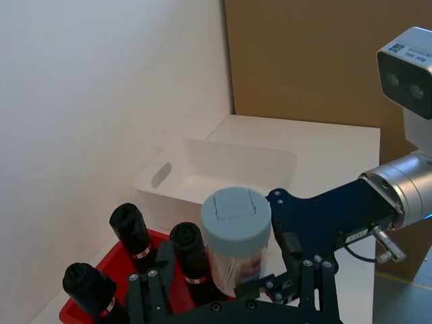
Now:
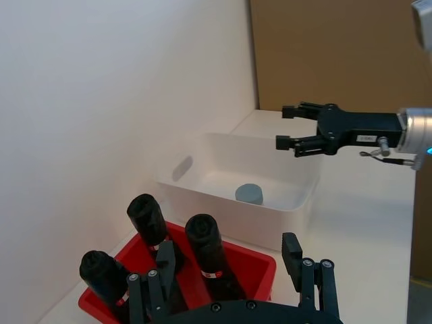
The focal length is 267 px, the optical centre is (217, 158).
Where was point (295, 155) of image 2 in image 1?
moved
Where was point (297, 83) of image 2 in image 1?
[270, 89]
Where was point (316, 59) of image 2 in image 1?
[289, 67]
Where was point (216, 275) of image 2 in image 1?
[200, 281]
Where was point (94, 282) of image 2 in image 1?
[78, 295]
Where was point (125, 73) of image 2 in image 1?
[103, 82]
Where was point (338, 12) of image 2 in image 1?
[308, 24]
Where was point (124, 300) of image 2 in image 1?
[108, 310]
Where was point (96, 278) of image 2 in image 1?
[80, 290]
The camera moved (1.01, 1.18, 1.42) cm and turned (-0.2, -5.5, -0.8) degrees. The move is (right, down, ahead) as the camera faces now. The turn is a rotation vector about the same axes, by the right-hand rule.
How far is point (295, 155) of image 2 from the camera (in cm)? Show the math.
Match in image 1: it moved, so can't triangulate
Depth by eye ≈ 33.7 cm
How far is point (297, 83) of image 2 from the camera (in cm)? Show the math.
Match in image 1: (270, 89)
Lens distortion: small
Corrected for the turn = (270, 89) rotated by (0.2, 5.5, 0.8) degrees = (298, 87)
Parallax in y = 87 - 83 = 4 px, too small to triangulate
Depth by eye ≈ 85.3 cm
